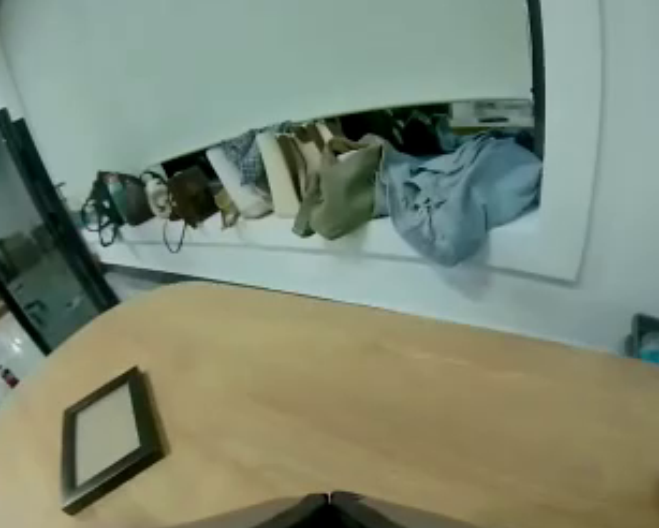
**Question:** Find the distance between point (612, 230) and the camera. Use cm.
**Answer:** Point (612, 230) sits about 50.0 cm away.

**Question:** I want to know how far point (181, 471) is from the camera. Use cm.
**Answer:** Maybe 22.4 cm.

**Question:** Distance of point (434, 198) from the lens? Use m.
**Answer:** Around 0.708 m.

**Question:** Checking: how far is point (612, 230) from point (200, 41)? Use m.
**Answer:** About 1.325 m, straight-line.

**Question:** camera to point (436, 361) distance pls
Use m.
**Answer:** Close to 0.277 m.

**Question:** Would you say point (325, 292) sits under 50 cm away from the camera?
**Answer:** no

